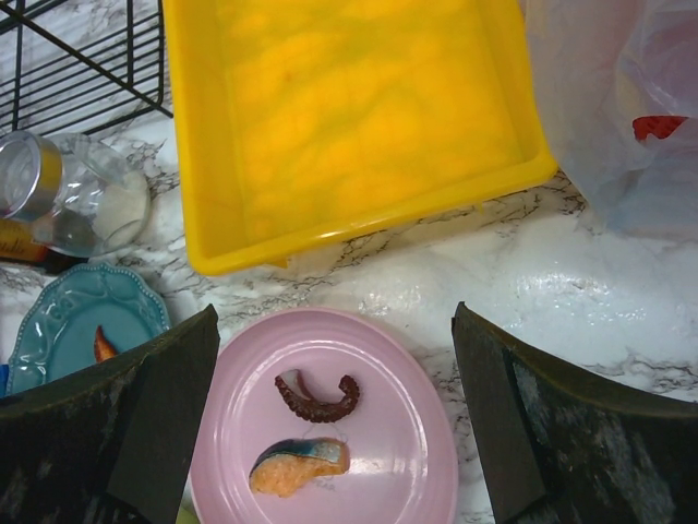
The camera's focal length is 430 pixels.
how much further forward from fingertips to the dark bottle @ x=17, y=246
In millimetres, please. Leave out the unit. 163
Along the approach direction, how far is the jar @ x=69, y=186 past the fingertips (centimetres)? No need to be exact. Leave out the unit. 17
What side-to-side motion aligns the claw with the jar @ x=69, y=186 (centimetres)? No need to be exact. left: 21
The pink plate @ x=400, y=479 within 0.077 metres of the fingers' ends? nope
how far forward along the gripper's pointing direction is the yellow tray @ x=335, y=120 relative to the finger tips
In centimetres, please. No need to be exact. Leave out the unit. 23
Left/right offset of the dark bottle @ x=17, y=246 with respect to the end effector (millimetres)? left: 275
